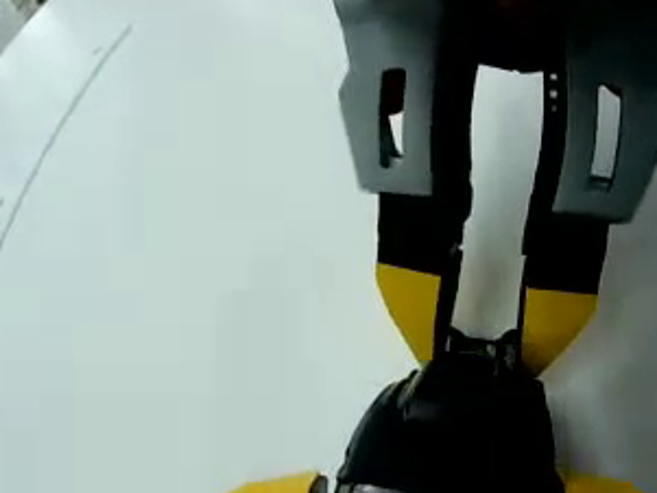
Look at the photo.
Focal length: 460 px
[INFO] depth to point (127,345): 22.9 cm
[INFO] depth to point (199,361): 20.8 cm
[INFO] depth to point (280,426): 17.9 cm
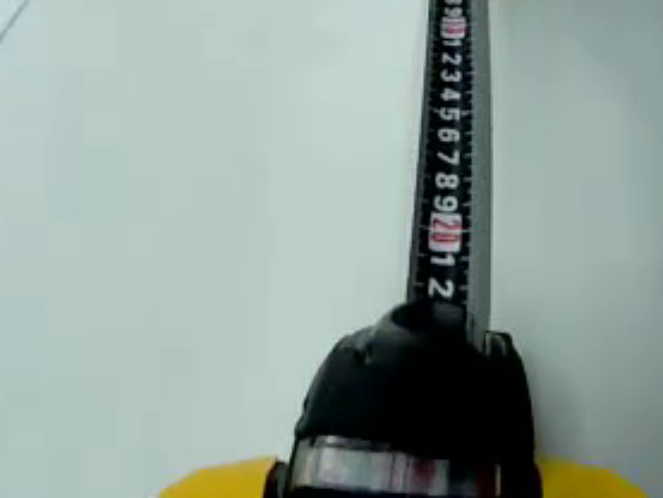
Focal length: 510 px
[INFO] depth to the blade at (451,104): 20.6 cm
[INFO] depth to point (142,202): 23.1 cm
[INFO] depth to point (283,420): 17.3 cm
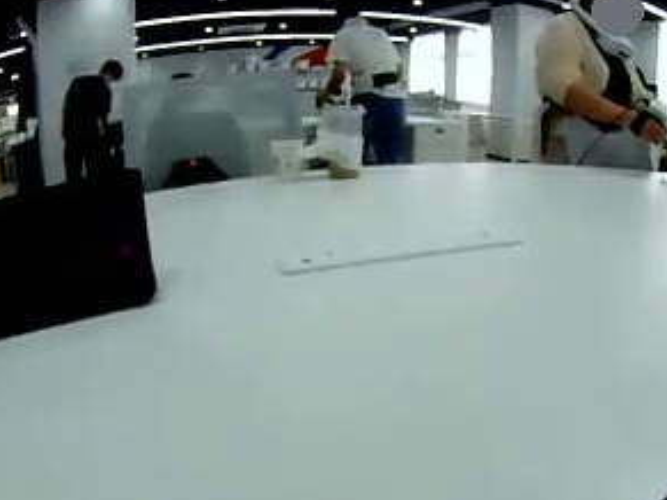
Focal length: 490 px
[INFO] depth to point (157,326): 39.8 cm
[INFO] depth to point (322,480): 22.7 cm
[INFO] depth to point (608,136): 141.6 cm
